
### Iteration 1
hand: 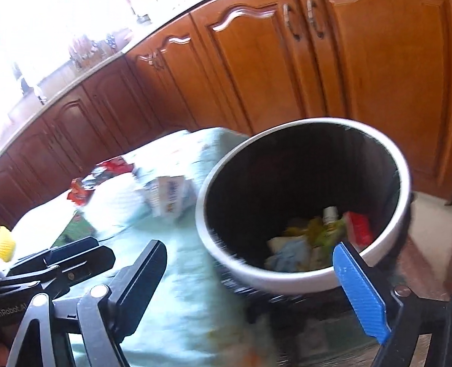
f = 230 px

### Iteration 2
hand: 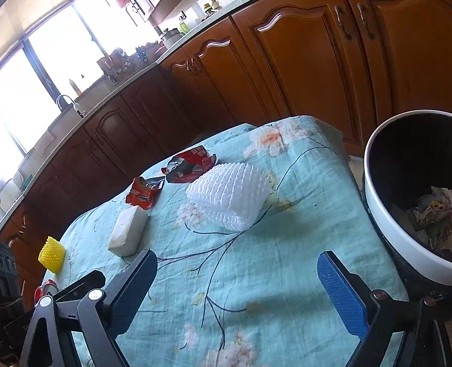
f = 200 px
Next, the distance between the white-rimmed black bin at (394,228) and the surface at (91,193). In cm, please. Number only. 163.5
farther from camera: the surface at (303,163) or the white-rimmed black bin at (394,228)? surface at (303,163)
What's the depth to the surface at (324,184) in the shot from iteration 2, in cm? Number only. 18.8
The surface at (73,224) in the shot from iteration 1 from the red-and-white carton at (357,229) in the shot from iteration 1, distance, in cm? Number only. 40.8
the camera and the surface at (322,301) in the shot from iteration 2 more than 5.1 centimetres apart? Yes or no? yes
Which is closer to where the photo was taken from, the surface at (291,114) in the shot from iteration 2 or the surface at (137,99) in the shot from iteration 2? surface at (291,114) in the shot from iteration 2
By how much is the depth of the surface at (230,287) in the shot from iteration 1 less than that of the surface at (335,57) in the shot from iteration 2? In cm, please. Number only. 29.6
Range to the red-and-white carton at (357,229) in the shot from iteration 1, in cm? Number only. 26.6
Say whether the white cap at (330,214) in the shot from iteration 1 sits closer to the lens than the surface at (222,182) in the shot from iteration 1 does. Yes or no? no
